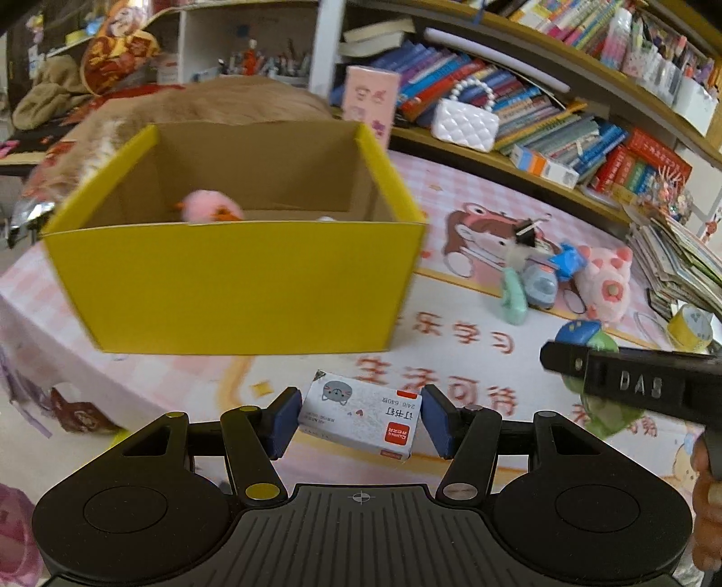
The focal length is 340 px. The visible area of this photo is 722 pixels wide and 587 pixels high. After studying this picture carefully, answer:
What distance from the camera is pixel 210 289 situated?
186 mm

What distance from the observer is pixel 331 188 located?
0.370 m

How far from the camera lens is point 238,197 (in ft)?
1.172

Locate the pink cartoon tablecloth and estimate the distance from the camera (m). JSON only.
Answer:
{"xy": [451, 343], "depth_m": 0.283}

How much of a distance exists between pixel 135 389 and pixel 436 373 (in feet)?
0.761

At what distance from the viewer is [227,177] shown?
33.4cm

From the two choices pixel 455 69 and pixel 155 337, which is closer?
pixel 155 337

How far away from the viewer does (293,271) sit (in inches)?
7.37

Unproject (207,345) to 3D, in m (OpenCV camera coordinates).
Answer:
(-0.112, 0.025, 0.225)

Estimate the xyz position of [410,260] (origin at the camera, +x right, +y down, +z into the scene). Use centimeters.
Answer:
(2.8, -3.0, 19.8)

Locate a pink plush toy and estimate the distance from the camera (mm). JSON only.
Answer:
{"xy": [209, 206], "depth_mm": 285}

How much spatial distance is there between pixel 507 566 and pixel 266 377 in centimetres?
21.4

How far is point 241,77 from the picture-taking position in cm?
46.6

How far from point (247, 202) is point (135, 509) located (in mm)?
371

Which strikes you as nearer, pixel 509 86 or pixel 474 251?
pixel 474 251

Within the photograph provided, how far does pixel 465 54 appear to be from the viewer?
1.664 feet

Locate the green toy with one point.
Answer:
(604,416)

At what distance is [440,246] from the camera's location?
1.270ft

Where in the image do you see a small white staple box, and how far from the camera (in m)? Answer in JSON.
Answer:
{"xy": [357, 407], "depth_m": 0.141}

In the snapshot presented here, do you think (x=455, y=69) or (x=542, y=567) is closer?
(x=542, y=567)

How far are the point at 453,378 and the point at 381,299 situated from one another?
0.095m

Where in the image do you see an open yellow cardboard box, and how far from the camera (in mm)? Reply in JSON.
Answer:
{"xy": [233, 284], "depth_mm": 187}
